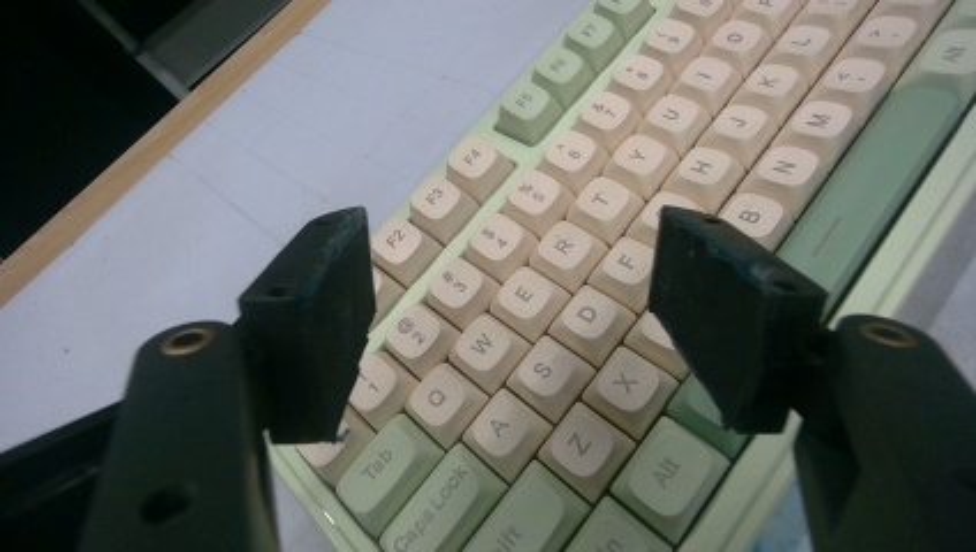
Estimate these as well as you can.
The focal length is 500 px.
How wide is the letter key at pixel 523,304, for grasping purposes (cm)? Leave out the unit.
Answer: 1.7
